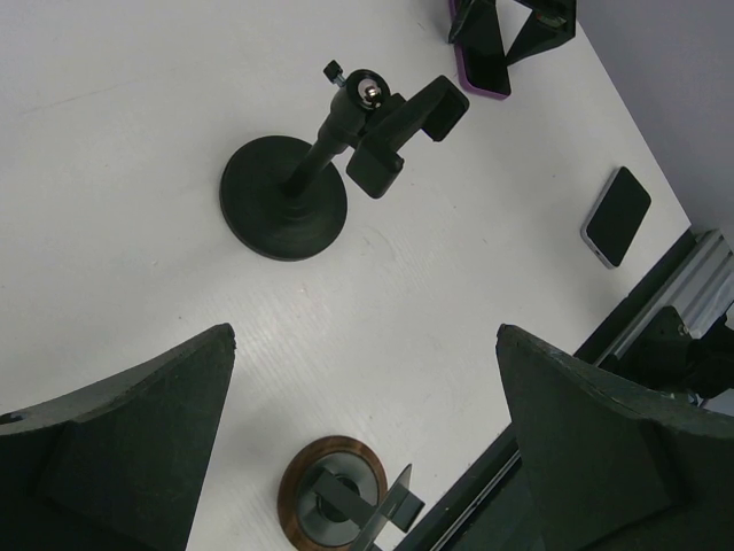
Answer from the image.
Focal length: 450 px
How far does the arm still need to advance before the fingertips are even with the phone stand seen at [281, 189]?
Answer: 21.8 centimetres
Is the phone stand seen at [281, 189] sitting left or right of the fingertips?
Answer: left
